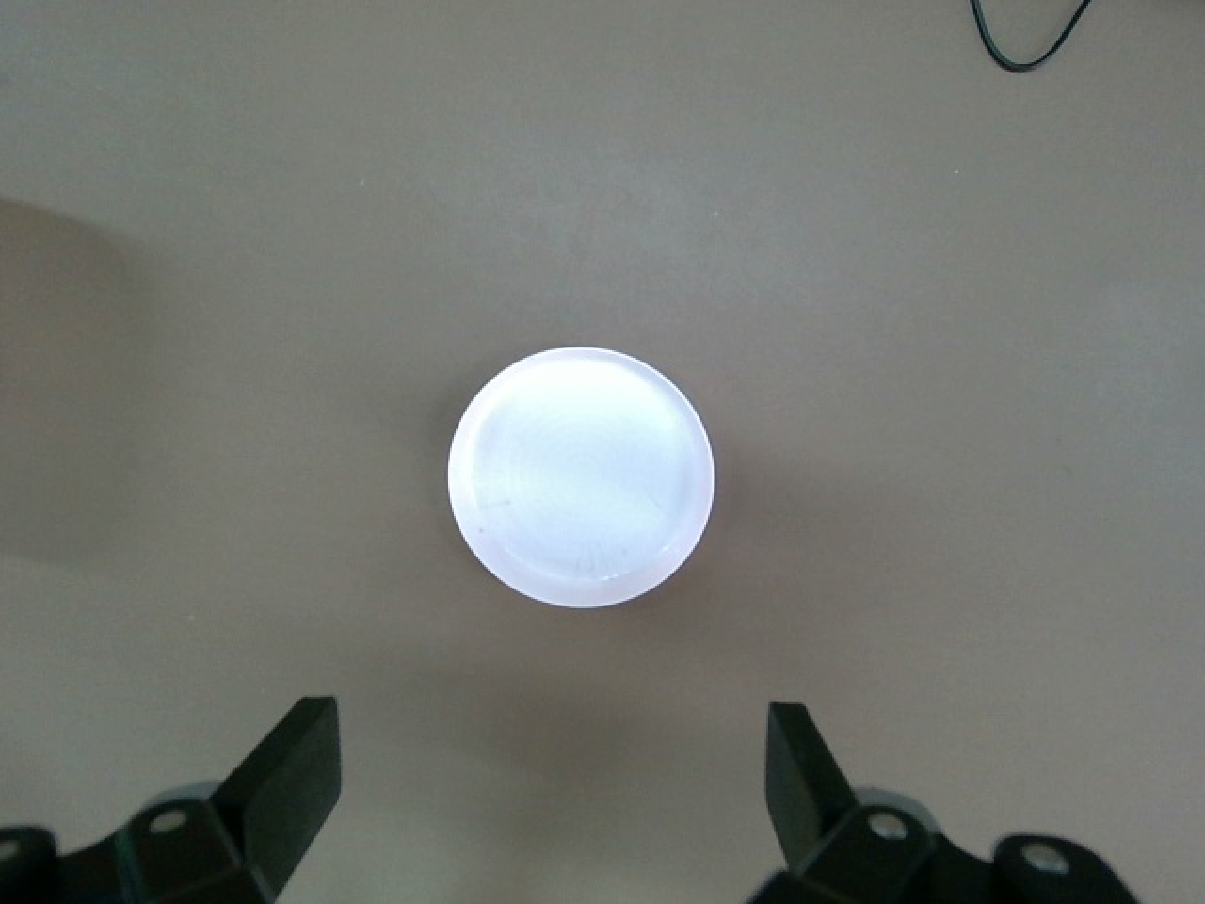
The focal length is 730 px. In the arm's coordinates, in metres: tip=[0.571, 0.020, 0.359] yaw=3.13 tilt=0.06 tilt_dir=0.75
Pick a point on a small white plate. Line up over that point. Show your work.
Small white plate: pixel (578, 462)
Where the gripper would land: (607, 460)
Offset right in the picture: about -0.020 m
Offset up in the picture: about -0.001 m
Picture right, in the arm's axes = (cos(yaw), sin(yaw)) = (cos(3.13), sin(3.13)) = (-1.000, 0.012)
Picture up, in the arm's axes = (-sin(yaw), cos(yaw)) = (-0.012, -1.000)
Move = offset right * picture right + offset up * picture up = -0.020 * (-1.000, 0.012) + (-0.001) * (-0.012, -1.000) = (0.020, 0.001) m
Target = tip + move = (0.571, 0.020) + (0.020, 0.001) = (0.591, 0.021) m
Distance to move = sqrt(0.020^2 + 0.001^2) = 0.02002 m
Already lined up (within 0.02 m)? 0.02002 >= 0.02, so no
